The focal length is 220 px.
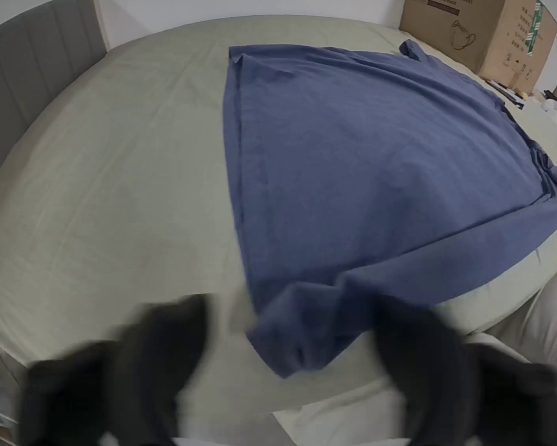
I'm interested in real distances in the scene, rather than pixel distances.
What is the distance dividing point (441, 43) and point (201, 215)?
1126 millimetres

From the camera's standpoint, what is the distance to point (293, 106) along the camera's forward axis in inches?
9.39

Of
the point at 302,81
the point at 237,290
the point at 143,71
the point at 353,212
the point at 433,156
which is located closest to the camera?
the point at 237,290

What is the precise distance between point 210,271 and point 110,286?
0.084 m

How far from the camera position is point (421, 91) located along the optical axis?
27.4cm

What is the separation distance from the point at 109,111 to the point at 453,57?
112.5 cm

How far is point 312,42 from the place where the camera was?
40.1cm

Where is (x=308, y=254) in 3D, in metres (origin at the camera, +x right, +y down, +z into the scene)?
(0.020, 0.021, 0.149)

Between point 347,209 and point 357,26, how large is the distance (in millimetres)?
918

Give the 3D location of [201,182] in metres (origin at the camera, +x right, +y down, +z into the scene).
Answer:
(-0.067, -0.034, 0.184)

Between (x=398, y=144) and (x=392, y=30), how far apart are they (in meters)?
1.007

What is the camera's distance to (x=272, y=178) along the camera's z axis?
0.184 metres

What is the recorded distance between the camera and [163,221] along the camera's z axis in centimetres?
16.5

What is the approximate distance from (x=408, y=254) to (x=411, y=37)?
1.114 m

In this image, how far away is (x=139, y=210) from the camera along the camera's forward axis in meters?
0.170

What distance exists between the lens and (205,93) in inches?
10.43

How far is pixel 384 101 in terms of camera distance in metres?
0.252

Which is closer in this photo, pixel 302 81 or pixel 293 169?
pixel 293 169

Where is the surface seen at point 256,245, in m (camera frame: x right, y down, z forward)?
(-0.015, 0.016, 0.153)

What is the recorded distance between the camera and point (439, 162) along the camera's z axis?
7.47 inches

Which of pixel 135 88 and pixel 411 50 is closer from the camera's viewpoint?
pixel 135 88

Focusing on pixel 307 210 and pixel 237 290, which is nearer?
pixel 237 290

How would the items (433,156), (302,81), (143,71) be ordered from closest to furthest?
1. (433,156)
2. (302,81)
3. (143,71)
